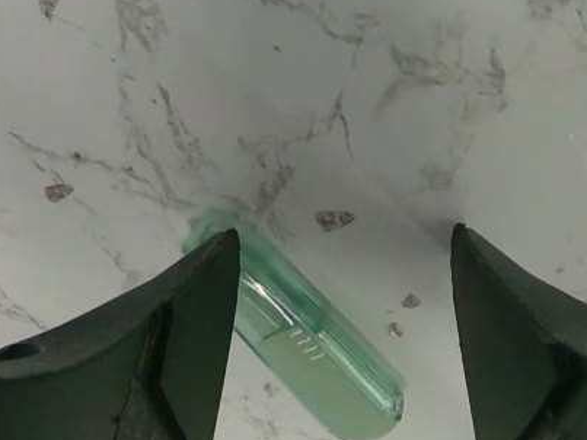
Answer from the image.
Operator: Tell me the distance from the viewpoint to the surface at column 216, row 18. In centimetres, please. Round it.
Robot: around 13 cm
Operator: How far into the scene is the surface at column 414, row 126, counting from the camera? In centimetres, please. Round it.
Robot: around 14 cm
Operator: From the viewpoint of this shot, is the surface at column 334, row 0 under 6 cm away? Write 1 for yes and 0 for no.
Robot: 0
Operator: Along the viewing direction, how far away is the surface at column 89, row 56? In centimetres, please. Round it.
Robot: around 15 cm
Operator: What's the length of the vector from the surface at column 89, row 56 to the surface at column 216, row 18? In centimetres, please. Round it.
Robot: around 4 cm
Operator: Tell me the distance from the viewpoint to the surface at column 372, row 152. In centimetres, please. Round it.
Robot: around 14 cm
